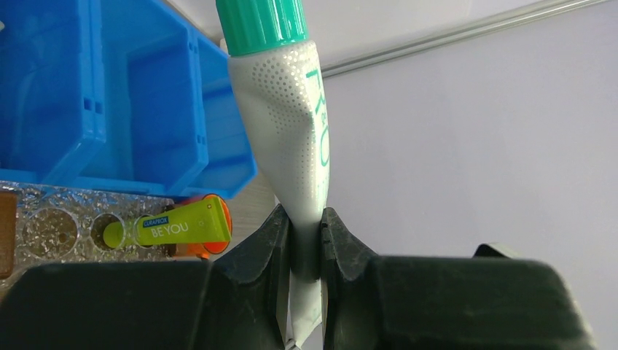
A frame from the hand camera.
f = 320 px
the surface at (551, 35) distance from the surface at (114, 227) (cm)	99.7
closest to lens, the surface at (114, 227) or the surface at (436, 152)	surface at (114, 227)
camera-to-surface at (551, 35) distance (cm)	76.8
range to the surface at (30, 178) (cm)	27.1
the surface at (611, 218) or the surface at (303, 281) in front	surface at (303, 281)
